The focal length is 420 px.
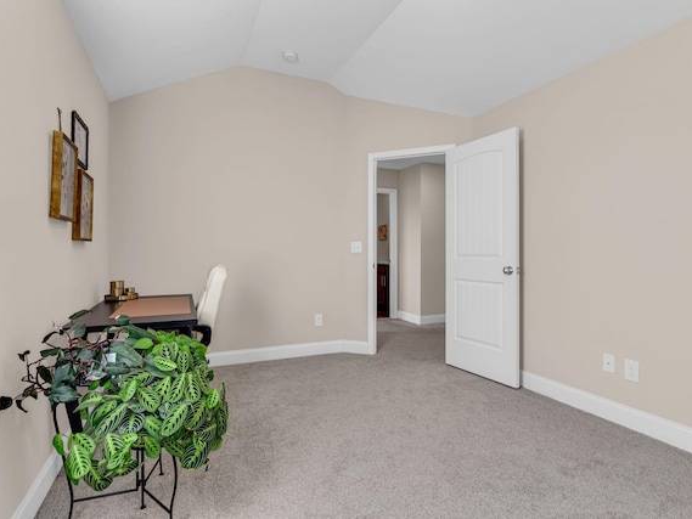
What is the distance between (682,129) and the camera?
7.14 feet

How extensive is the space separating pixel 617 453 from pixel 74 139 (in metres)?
3.24

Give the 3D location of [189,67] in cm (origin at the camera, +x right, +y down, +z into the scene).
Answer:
(-126, -154, 335)

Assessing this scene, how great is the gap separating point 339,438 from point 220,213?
2.28 metres

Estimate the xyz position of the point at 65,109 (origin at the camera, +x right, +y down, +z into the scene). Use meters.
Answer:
(-1.41, -0.75, 2.09)

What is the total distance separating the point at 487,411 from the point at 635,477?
865 mm

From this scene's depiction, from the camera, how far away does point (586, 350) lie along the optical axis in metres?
2.68

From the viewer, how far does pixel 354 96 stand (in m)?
4.10

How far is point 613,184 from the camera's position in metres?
2.53

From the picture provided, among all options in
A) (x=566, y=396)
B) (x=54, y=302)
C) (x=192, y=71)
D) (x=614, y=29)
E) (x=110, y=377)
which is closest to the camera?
(x=110, y=377)

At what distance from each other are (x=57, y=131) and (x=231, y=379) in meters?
2.13

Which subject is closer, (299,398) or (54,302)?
(54,302)

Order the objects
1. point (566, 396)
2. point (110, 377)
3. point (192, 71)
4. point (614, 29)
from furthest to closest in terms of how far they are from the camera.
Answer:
1. point (192, 71)
2. point (566, 396)
3. point (614, 29)
4. point (110, 377)

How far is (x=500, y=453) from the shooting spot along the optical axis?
208 centimetres

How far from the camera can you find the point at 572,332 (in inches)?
110

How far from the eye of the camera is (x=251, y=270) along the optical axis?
12.6 feet

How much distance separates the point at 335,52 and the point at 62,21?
1.97 m

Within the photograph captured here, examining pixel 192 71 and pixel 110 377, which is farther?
pixel 192 71

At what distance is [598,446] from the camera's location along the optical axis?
2166 mm

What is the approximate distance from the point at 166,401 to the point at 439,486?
1.21 metres

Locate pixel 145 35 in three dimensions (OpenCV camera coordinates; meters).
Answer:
(-1.22, -1.36, 2.54)

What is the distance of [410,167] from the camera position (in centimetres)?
622

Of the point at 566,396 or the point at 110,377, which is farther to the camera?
the point at 566,396
